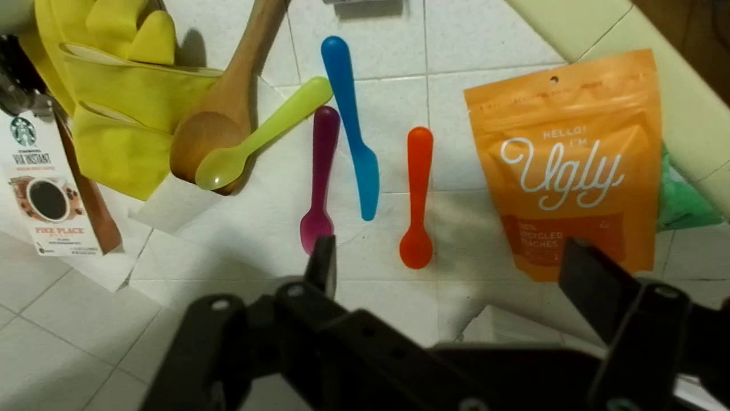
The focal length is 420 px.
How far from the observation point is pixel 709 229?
1.220 feet

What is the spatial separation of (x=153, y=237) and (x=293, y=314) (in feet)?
1.425

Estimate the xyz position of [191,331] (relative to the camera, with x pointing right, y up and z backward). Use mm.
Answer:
(-41, -29, -98)

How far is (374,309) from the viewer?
0.481 m

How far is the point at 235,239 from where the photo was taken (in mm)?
457

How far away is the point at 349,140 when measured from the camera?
1.246 ft

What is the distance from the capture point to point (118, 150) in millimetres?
382

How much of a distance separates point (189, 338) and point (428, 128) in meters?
0.301

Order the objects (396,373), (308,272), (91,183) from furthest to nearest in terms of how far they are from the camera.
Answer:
(91,183)
(308,272)
(396,373)

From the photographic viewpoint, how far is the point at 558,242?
1.153 ft

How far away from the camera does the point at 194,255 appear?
481 millimetres

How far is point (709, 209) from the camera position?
12.99 inches

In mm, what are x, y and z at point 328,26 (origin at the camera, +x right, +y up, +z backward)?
(-32, 145, -335)

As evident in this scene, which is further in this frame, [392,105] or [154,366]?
[154,366]

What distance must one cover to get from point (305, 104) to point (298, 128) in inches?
1.04

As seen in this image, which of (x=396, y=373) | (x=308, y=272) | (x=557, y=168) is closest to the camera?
(x=396, y=373)

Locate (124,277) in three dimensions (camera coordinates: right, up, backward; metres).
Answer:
(-0.297, -0.085, -0.511)

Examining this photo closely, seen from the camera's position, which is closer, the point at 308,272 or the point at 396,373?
the point at 396,373

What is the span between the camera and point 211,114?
366mm

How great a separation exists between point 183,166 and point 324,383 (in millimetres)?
349

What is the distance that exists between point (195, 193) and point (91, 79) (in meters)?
0.129

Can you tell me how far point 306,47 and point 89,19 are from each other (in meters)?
0.159

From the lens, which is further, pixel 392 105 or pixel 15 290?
pixel 15 290
